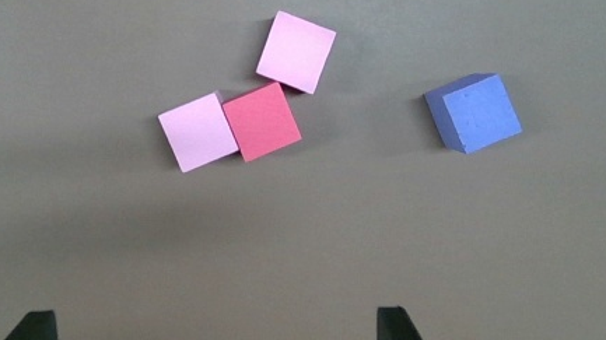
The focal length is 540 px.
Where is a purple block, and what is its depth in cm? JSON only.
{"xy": [473, 115], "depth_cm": 51.4}
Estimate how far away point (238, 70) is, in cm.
57.2
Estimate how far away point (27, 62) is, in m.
0.572
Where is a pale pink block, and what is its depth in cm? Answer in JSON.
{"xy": [198, 129], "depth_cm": 51.5}
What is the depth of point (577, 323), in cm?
59.5
